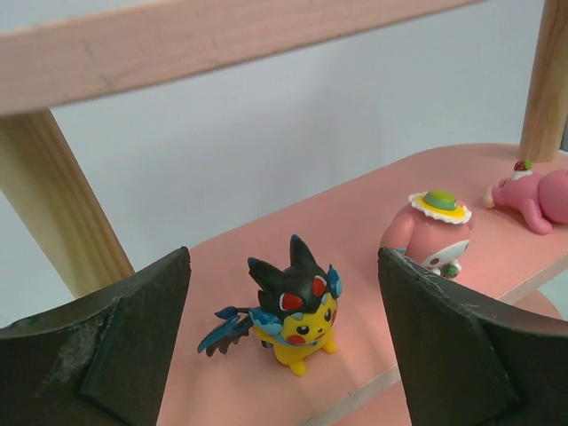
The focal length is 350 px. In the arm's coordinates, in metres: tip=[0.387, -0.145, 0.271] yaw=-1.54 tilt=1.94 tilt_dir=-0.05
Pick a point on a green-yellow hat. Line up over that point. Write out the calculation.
Green-yellow hat: pixel (440, 201)
Where the gripper would land: (287, 276)
Gap right in the image ~ 0.082 m
Gap up in the image ~ 0.039 m
Image right, in the arm's axes = (cos(yaw), sin(yaw)) = (cos(-1.54), sin(-1.54)) = (0.031, -1.000)
Image up, in the arm's axes = (-sin(yaw), cos(yaw)) = (1.000, 0.031)
Move = gap right * image right + gap up * image up = 0.082 * (0.031, -1.000) + 0.039 * (1.000, 0.031) = (0.042, -0.081) m
Target = tip + move = (0.387, -0.145) + (0.042, -0.081) = (0.429, -0.226) m
Length of the move = sqrt(0.042**2 + (-0.081)**2) = 0.091 m
Lined up already (within 0.02 m)? 0.091 >= 0.02, so no
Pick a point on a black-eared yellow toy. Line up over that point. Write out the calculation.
Black-eared yellow toy: pixel (293, 311)
Where the gripper would land: (287, 276)
Gap right in the image ~ 0.001 m
Gap up in the image ~ -0.012 m
Image right, in the arm's axes = (cos(yaw), sin(yaw)) = (cos(-1.54), sin(-1.54)) = (0.031, -1.000)
Image up, in the arm's axes = (-sin(yaw), cos(yaw)) = (1.000, 0.031)
Move = gap right * image right + gap up * image up = 0.001 * (0.031, -1.000) + (-0.012) * (1.000, 0.031) = (-0.012, -0.001) m
Target = tip + move = (0.387, -0.145) + (-0.012, -0.001) = (0.375, -0.146) m
Length of the move = sqrt((-0.012)**2 + (-0.001)**2) = 0.012 m
Lined up already (within 0.02 m)? 0.012 < 0.02, so yes
